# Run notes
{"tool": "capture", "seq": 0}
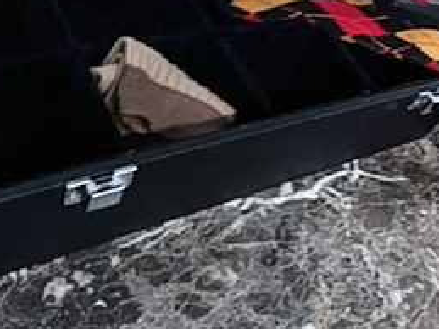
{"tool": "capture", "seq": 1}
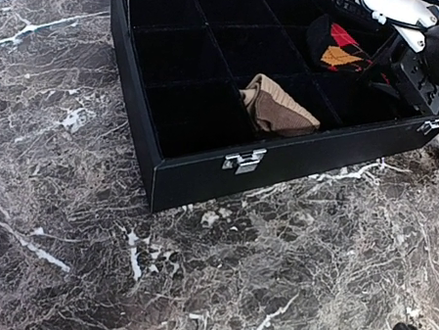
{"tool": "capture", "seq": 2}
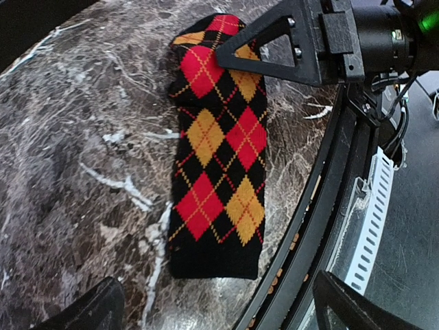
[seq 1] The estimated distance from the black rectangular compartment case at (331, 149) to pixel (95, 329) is 0.241 meters.
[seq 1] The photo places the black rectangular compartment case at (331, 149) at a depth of 0.279 meters.
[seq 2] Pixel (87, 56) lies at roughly 0.206 meters from the camera.
